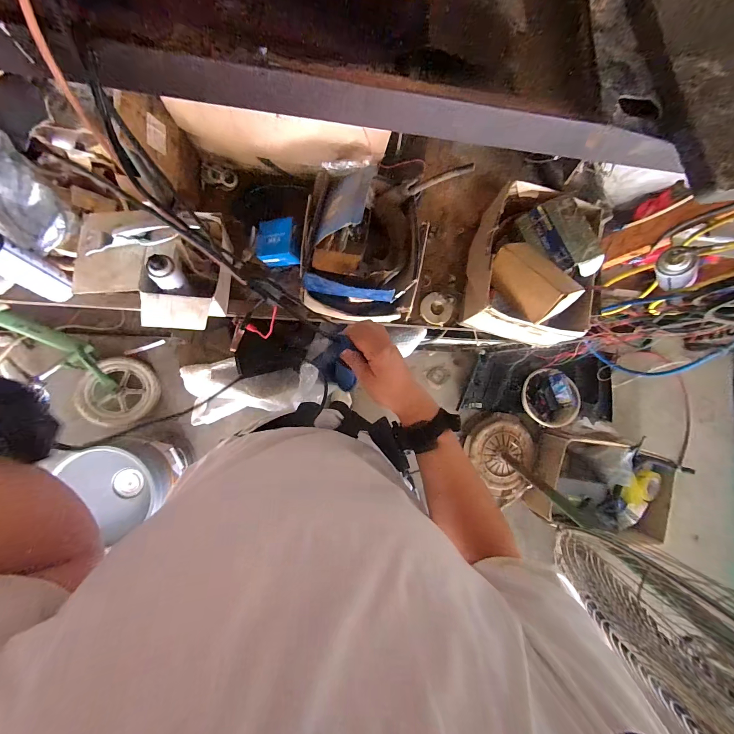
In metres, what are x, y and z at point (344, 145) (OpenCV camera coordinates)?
(-0.045, -0.449, 0.659)

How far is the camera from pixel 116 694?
139mm

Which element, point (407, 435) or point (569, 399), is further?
point (569, 399)

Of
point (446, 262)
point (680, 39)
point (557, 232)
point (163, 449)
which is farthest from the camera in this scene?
point (163, 449)

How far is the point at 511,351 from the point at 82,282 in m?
1.391

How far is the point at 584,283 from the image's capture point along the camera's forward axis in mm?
763

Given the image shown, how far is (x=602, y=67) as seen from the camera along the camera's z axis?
0.209 m

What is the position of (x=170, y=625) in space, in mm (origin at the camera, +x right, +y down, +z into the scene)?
(-100, 131, 165)

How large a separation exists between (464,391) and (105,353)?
145.4cm

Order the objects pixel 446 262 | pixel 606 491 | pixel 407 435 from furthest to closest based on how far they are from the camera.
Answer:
pixel 606 491 → pixel 446 262 → pixel 407 435

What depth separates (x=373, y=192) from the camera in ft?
2.390

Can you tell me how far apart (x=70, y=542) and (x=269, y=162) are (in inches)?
29.71

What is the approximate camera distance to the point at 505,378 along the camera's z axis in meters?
1.423

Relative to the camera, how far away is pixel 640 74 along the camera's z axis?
0.209m

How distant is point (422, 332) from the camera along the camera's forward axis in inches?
44.84

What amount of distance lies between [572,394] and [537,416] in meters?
0.164

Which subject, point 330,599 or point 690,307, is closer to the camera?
point 330,599

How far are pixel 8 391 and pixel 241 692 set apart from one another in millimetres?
224

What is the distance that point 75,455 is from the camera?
2.901ft

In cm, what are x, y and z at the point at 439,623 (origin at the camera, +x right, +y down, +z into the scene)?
(4.3, 15.3, 19.3)

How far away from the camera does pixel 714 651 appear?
19.53 inches

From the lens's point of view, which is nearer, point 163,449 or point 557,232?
point 557,232

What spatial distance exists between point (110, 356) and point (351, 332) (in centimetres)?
129.8
